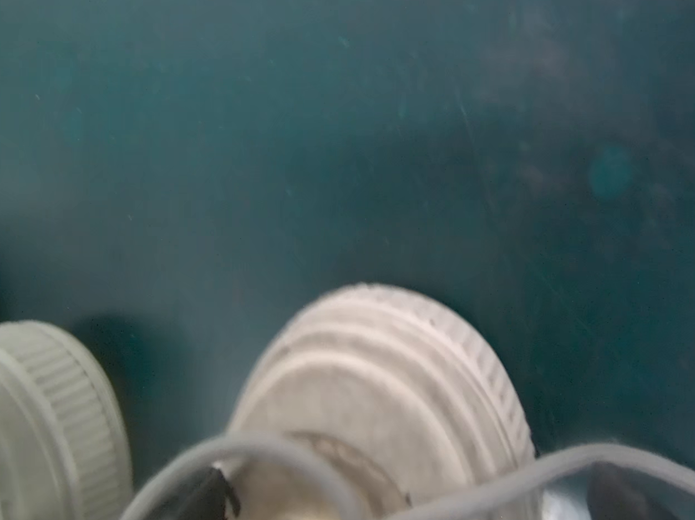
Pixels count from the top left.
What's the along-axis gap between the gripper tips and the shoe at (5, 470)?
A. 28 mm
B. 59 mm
A

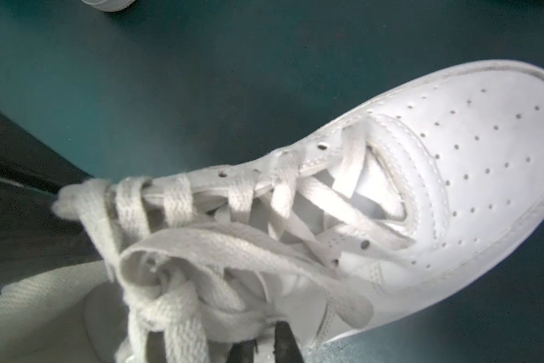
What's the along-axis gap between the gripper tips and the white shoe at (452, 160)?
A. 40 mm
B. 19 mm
A

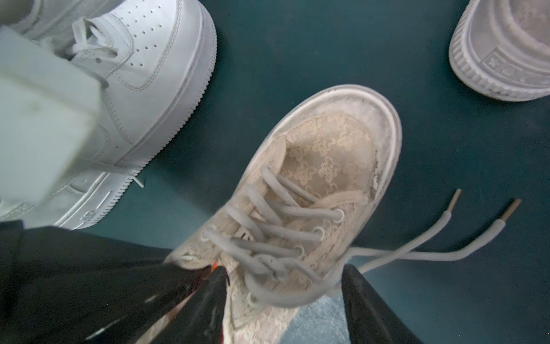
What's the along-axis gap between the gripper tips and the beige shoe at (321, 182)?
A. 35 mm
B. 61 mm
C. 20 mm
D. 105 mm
B

